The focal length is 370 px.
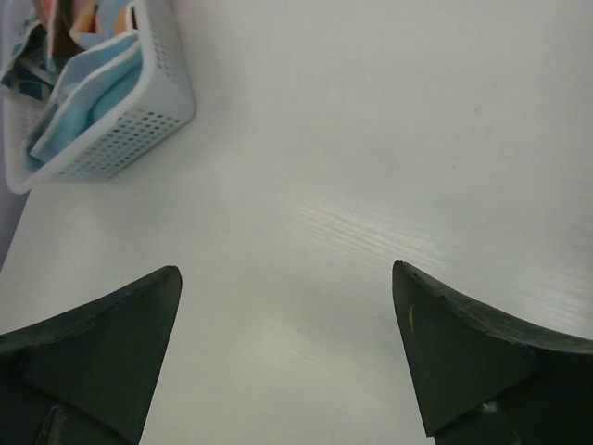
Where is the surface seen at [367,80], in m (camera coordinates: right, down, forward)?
(0.068, -0.143, 0.360)

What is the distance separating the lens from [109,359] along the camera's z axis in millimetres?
93

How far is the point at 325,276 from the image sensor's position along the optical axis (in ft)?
1.11

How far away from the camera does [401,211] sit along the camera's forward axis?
12.51 inches

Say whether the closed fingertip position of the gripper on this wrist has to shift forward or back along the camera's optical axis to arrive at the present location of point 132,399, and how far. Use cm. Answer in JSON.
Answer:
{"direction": "back", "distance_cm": 4.3}

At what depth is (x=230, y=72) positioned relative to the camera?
45.0cm

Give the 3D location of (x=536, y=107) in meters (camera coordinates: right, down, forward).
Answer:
(0.188, -0.093, 0.286)

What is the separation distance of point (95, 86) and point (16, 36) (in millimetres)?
272

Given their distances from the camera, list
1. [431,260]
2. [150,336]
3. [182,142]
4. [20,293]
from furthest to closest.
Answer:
1. [20,293]
2. [182,142]
3. [431,260]
4. [150,336]

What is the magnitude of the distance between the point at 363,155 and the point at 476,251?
13.1 centimetres

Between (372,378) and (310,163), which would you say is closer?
(372,378)

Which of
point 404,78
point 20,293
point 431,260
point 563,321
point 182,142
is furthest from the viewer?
point 20,293

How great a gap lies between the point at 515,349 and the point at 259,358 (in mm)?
315

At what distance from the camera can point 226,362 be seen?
0.37 m

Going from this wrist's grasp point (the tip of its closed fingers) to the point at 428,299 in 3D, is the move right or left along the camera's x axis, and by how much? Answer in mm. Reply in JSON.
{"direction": "right", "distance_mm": 44}

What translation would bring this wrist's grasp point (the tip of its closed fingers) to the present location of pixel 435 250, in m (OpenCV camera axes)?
(0.117, 0.002, 0.149)

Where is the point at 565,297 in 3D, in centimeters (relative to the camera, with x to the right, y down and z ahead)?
(18.6, 5.0, 25.2)

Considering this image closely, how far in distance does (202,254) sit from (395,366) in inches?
9.24

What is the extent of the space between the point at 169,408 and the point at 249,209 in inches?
9.09

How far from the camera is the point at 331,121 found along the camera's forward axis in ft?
1.21

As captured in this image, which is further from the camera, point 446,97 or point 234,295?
point 234,295

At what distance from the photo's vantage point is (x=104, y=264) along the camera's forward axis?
0.49 meters

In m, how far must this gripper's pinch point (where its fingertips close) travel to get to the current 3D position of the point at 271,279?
0.22

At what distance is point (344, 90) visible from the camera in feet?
1.21

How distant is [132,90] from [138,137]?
0.05 m

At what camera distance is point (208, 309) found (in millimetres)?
393

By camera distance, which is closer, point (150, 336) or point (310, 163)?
point (150, 336)
